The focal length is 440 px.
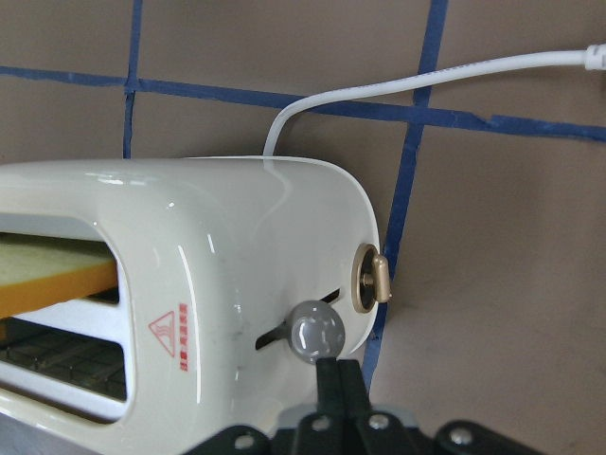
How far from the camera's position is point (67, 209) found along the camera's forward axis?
0.172 metres

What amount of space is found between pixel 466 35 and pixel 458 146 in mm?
63

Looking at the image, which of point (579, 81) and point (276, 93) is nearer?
point (579, 81)

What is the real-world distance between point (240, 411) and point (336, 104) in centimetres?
20.2

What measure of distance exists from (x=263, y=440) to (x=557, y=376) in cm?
21.4

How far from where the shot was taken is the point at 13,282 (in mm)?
161

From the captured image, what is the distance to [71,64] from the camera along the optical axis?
39.9 centimetres

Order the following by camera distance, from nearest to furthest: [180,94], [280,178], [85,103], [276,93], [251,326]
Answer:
[251,326], [280,178], [276,93], [180,94], [85,103]

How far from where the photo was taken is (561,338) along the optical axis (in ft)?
0.808

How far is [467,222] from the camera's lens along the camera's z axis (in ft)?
0.858

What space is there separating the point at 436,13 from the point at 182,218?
0.653 ft

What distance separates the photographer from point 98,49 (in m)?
0.382

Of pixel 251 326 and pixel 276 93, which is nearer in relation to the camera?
pixel 251 326

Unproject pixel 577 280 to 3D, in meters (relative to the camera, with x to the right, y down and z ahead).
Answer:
(0.147, 0.030, 0.240)

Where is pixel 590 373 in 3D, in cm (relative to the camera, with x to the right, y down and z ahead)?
(15.7, 8.3, 24.2)

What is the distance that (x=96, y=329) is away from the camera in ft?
0.597

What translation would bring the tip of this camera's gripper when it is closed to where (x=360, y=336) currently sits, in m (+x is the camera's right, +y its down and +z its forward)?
(0.020, 0.007, 0.103)

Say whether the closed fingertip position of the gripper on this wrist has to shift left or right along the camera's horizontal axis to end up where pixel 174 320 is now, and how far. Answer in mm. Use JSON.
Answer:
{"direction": "left", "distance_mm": 58}

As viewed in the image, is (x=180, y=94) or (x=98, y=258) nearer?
(x=98, y=258)

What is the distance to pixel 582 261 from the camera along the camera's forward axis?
0.237 m

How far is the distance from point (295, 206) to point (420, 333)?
13.8 cm

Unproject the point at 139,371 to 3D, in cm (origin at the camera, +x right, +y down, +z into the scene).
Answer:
(-6.5, 5.6, 16.7)

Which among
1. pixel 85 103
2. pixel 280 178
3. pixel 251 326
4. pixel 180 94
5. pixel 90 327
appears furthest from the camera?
pixel 85 103

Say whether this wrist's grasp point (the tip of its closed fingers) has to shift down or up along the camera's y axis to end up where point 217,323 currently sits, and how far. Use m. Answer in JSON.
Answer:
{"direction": "up", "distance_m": 0.027}

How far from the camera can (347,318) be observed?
0.742 feet

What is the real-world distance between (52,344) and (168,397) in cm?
11.8

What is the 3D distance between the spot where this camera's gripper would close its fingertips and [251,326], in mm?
40
